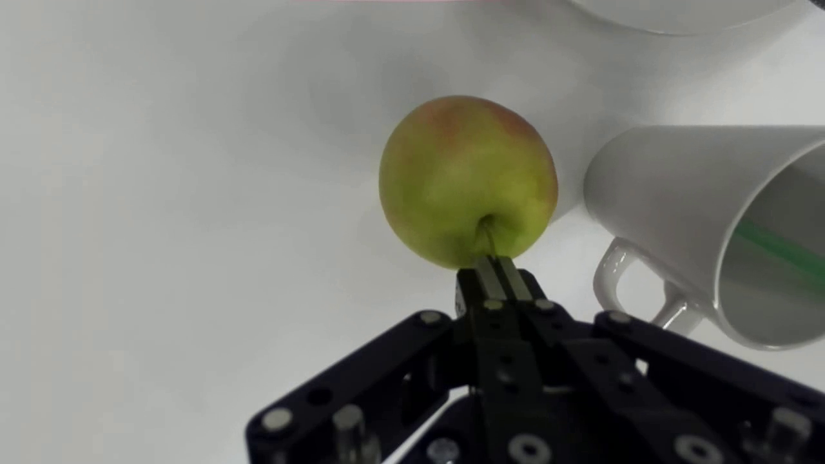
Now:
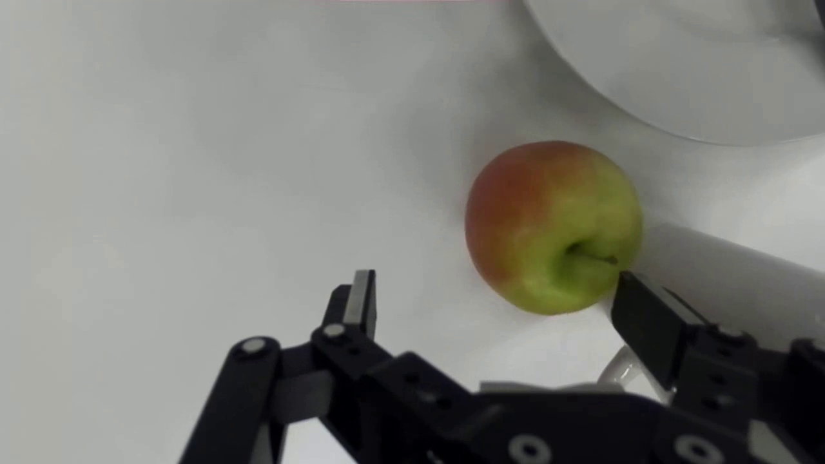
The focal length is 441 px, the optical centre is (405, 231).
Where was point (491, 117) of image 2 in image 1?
[472, 38]
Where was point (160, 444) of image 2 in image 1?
[195, 395]
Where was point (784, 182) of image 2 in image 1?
[739, 77]
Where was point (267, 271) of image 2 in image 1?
[282, 209]
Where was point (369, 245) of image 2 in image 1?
[374, 174]
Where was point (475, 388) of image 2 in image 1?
hidden
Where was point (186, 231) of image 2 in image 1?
[202, 177]
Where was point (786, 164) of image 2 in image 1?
[739, 59]
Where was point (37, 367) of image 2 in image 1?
[70, 328]
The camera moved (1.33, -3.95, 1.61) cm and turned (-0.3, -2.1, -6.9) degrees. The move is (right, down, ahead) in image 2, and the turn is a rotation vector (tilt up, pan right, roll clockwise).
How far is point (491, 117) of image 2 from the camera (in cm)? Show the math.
In image 1: (472, 38)
Lens distortion: small
Corrected for the turn = (472, 38) rotated by (0.3, 2.1, 6.9) degrees = (512, 44)
Shift in y = 44 - 117 = -73 px
Pixels from centre = 44 - 231 = -187 px
Depth = (focal length * move down - pixels from centre * move ahead) / shift = (441 * (-3.95) - (-187) * 1.61) / (-73) = (-1741.95 - (-301.07)) / (-73) = -1440.88 / (-73) = 19.7 cm
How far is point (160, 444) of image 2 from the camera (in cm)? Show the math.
In image 1: (195, 395)
Lens distortion: small
Corrected for the turn = (195, 395) rotated by (0.3, 2.1, 6.9) degrees = (197, 365)
Shift in y = 365 - 444 = -79 px
Pixels from centre = 365 - 231 = 134 px
Depth = (focal length * move down - pixels from centre * move ahead) / shift = (441 * (-3.95) - 134 * 1.61) / (-79) = (-1741.95 - 215.74) / (-79) = -1957.69 / (-79) = 24.8 cm
